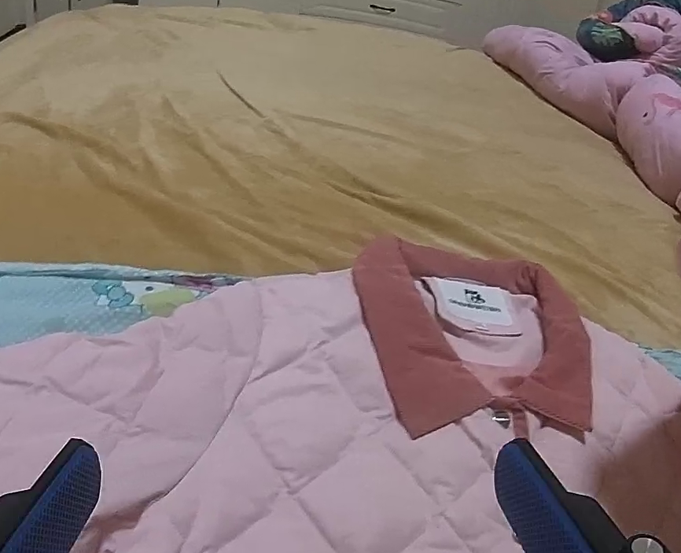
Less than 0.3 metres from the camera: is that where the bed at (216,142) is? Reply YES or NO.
NO.
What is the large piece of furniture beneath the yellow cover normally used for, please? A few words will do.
Sleeping and resting
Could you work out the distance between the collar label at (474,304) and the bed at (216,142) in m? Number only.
0.389
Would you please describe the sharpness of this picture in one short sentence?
The picture looks somewhat soft, with little fine detail.
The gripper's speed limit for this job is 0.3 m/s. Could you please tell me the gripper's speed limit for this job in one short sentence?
The gripper's speed limit is 0.3 m/s.
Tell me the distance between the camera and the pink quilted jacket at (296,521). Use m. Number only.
0.259
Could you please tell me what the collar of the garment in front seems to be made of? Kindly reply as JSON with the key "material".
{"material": "fabric"}
